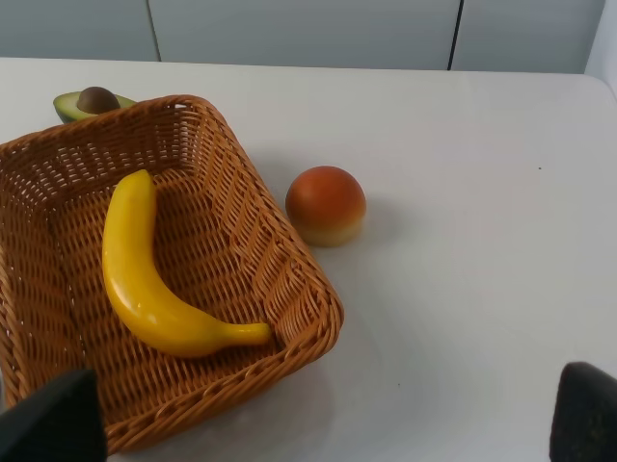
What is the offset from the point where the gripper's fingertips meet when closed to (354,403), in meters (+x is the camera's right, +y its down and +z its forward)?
(0.028, 0.087, 0.288)

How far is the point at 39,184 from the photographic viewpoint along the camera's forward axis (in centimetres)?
51.2

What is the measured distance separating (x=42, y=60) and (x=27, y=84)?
0.172 ft

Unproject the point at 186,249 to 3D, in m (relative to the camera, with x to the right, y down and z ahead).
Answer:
(-0.100, 0.012, 0.483)

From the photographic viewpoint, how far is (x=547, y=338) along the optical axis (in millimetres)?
442

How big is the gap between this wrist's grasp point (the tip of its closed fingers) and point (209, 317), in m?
0.300

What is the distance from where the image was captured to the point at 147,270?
0.420 m

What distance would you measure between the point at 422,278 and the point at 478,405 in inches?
4.50

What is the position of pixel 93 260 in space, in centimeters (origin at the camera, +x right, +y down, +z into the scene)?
(-17.5, 2.1, 47.9)

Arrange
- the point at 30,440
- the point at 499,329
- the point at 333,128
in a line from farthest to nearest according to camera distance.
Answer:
the point at 333,128
the point at 499,329
the point at 30,440

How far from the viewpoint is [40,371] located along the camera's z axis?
365 mm

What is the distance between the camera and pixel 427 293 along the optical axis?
47.2 cm

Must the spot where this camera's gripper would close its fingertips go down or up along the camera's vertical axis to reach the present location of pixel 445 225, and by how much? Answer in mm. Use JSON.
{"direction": "up", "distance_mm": 39}

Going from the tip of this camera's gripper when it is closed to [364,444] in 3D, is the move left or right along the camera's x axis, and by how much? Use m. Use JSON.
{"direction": "right", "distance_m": 0.034}

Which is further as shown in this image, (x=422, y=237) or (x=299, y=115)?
(x=299, y=115)

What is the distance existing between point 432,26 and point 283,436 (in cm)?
59.3

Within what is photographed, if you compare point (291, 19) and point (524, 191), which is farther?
point (291, 19)

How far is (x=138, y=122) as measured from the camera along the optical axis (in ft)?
1.725

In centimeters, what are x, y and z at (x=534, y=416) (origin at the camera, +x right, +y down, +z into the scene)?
(15.5, 12.4, 40.1)

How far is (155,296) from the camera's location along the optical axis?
1.324 feet

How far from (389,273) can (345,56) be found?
17.50 inches

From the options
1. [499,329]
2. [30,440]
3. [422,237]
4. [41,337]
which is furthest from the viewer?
[422,237]

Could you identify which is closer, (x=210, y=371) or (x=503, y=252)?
(x=210, y=371)

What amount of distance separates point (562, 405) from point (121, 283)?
345mm

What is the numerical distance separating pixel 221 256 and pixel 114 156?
14.8 cm

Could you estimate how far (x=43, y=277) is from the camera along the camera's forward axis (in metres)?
0.445

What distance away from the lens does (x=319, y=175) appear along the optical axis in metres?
0.495
